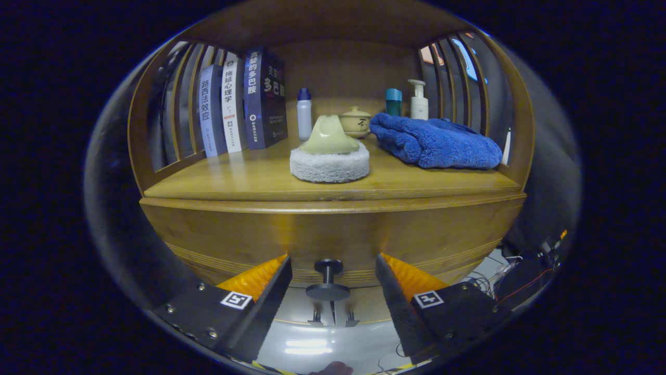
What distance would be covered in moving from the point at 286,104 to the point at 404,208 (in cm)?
43.5

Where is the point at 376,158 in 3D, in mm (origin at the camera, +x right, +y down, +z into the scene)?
(51, -53, 208)

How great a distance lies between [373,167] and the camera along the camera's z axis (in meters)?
0.171

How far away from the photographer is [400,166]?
0.582 ft

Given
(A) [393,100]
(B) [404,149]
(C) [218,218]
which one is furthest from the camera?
(A) [393,100]

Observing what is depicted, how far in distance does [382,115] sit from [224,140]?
313 mm

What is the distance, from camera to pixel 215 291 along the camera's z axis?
0.200 feet

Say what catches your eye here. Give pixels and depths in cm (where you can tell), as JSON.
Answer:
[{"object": "drawer knob", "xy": [328, 281]}, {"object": "blue towel", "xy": [434, 141], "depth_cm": 15.0}, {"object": "white pump bottle", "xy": [418, 100], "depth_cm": 31.0}, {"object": "cream ceramic lidded jar", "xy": [356, 121], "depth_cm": 31.6}, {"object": "teal-capped container", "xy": [394, 101], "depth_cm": 30.9}, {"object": "countertop", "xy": [218, 185], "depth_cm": 13.8}]

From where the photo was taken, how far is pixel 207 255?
14.4 cm

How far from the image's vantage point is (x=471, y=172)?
0.165 meters

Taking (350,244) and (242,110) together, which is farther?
(242,110)

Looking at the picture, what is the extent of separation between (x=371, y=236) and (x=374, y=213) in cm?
2.5

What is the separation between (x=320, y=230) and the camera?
126 millimetres

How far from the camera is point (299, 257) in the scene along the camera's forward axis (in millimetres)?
140

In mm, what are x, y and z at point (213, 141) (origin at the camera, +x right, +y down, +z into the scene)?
(-246, -122, 259)

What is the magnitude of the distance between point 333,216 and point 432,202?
0.081 m

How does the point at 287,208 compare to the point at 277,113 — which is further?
the point at 277,113

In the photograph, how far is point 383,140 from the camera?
237 millimetres
